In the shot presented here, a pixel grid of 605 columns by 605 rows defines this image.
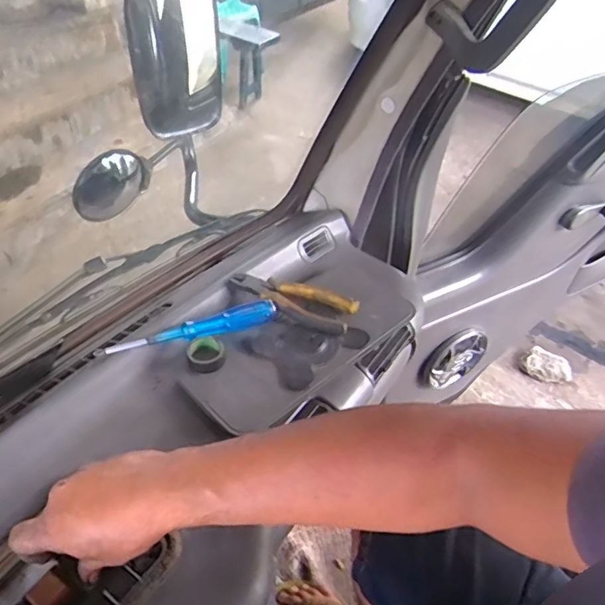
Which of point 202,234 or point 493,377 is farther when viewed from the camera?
point 493,377

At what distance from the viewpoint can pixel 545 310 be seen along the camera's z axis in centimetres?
129.2

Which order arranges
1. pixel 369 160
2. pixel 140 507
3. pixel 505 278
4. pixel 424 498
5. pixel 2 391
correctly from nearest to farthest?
pixel 424 498, pixel 140 507, pixel 2 391, pixel 369 160, pixel 505 278

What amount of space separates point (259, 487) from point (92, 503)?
0.134m

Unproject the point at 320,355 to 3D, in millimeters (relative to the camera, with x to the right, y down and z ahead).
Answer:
(20, 60, 593)

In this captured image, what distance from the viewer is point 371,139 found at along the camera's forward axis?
0.690 m

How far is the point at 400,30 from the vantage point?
57.5 centimetres

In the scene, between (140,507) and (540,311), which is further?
(540,311)

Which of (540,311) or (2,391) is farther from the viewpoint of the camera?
(540,311)

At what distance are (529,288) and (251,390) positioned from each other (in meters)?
0.830

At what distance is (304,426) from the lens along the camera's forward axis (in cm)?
41.9

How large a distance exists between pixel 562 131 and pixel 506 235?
0.224 meters

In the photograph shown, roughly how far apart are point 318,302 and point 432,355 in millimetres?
569

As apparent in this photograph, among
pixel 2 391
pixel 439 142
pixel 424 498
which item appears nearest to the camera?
pixel 424 498

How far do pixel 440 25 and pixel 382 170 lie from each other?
0.740ft

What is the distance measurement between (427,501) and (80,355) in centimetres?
41.7

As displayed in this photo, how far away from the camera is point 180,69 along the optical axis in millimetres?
1144

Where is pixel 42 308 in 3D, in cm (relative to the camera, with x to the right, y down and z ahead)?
(-30.4, 0.7, 62.2)

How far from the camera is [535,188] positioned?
928 millimetres

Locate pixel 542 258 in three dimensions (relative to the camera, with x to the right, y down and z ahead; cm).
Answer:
(49.7, -9.1, 109.7)

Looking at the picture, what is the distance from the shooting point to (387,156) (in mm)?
709

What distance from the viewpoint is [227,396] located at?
1.791 feet

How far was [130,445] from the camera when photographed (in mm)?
546
